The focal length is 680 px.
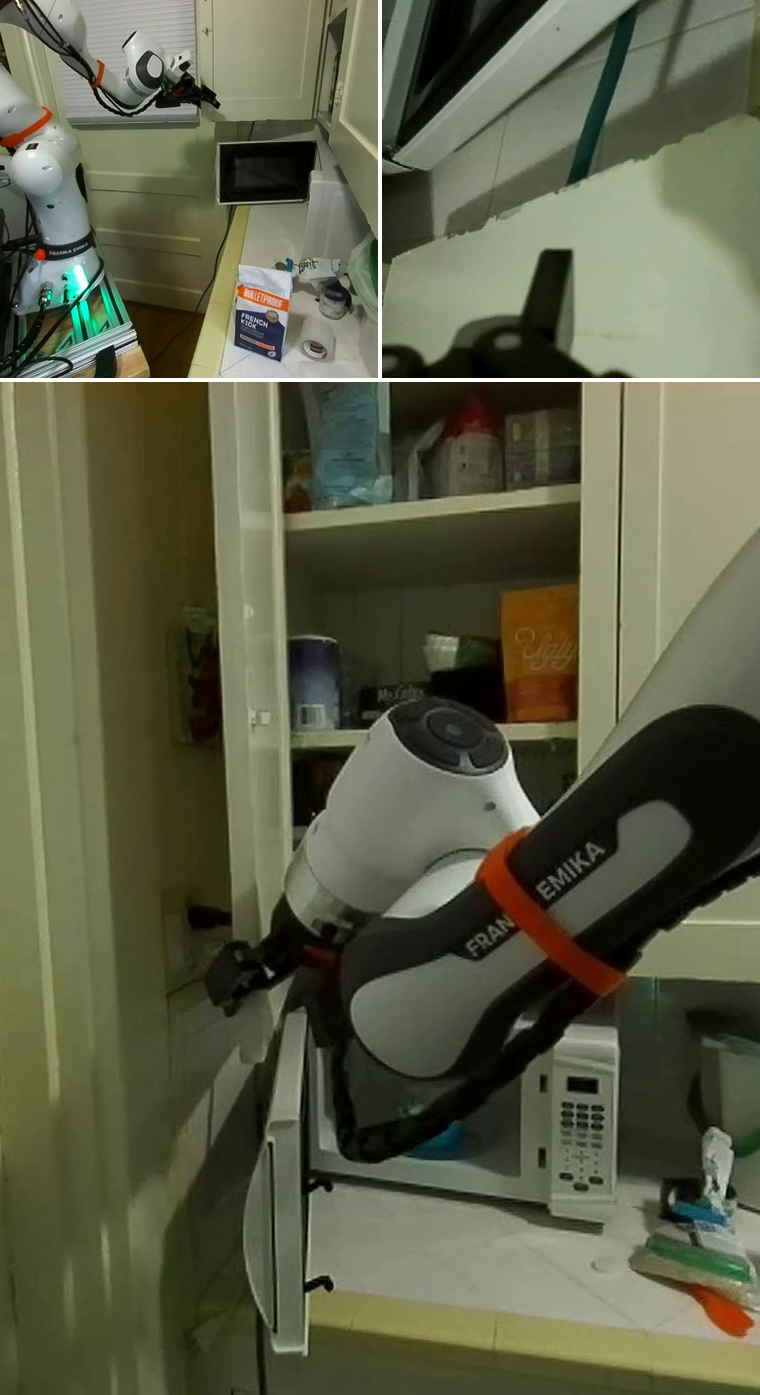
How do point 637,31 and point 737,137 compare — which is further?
point 637,31

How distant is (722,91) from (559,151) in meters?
0.131

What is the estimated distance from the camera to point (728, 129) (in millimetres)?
194

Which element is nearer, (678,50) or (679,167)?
(679,167)

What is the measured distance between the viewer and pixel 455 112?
421mm

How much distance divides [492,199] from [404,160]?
0.071 meters

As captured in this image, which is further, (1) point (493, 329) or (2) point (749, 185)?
(2) point (749, 185)

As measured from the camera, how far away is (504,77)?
1.212ft

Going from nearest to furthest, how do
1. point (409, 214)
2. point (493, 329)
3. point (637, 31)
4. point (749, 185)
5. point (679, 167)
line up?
point (493, 329), point (749, 185), point (679, 167), point (637, 31), point (409, 214)

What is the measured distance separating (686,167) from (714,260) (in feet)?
0.110

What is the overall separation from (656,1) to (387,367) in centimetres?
38.1

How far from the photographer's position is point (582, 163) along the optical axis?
0.328 metres

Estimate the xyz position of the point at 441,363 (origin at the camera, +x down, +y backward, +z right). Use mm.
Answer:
(30, -119, -22)

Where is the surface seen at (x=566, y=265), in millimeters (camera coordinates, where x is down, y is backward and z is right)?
(17, -147, -1)

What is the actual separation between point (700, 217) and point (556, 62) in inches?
6.90

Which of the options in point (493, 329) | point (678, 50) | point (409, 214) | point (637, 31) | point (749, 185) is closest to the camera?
point (493, 329)

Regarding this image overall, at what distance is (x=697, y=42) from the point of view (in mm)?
409

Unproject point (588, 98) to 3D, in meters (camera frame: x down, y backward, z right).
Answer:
(-0.061, -0.465, 0.012)

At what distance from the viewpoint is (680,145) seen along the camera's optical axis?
0.213 meters

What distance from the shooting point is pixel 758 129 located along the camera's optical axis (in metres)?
0.182

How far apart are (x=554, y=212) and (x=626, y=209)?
0.162ft

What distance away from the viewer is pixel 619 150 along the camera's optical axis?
432mm

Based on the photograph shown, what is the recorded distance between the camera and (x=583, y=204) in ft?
0.832
